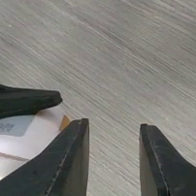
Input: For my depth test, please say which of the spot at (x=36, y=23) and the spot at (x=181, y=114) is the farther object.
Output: the spot at (x=36, y=23)
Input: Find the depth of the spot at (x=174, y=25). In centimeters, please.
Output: 33.1 cm
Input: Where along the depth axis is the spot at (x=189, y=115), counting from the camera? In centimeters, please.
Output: 34.0 cm
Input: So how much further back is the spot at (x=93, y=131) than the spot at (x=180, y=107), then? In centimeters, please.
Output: 5.2 cm
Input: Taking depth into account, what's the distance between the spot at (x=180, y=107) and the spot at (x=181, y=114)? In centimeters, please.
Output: 0.6 cm
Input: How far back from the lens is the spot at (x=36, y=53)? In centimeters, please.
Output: 41.4 cm
